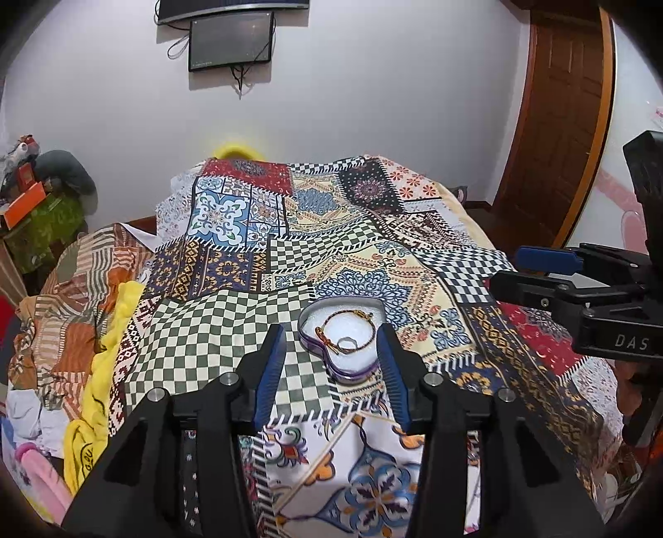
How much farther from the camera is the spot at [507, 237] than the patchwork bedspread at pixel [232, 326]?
146.0 centimeters farther.
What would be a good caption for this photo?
A robotic gripper reaches toward a small heart-shaped box of jewelry on a colorful bed.
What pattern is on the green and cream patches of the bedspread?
A checkerboard pattern
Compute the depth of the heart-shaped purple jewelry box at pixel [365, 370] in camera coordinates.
It's roughly 23.3 centimeters from the lens.
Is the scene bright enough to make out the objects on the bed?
Yes, the room is lit well enough to see them clearly.
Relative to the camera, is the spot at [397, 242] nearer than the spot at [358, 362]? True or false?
False
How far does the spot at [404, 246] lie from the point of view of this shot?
It's about 42.5 centimeters away.
